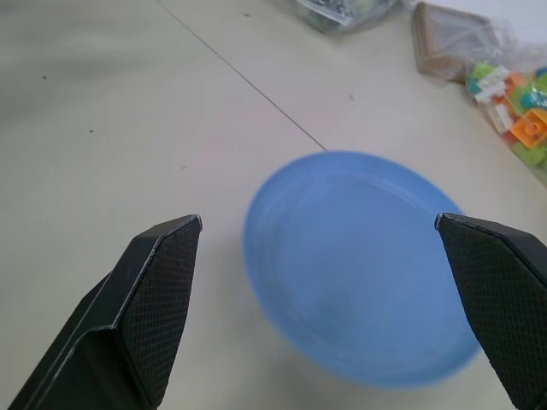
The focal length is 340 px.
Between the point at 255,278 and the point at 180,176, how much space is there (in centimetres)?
12.2

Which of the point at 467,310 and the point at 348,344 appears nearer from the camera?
the point at 467,310

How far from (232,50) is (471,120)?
32.1cm

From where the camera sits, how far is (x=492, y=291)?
7.7 centimetres

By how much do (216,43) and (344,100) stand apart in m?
0.18

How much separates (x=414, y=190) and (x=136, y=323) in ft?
0.99

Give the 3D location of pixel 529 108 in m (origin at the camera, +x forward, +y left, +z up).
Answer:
(0.392, -0.305, 0.113)

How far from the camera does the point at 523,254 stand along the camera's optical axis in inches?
2.70

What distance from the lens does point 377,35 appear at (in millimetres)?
517

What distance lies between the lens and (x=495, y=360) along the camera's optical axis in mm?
77

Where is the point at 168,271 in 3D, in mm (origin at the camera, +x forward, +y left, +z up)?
(77, 23, -15)

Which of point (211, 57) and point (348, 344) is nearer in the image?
point (348, 344)

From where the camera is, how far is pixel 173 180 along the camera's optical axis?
0.953 feet

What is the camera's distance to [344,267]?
267 millimetres

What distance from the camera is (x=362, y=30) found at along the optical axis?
0.52 metres

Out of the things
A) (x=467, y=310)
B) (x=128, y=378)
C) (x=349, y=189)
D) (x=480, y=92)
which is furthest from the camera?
(x=480, y=92)

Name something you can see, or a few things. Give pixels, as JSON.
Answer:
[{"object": "plate", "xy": [363, 270]}]

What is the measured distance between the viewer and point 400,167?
31.1cm
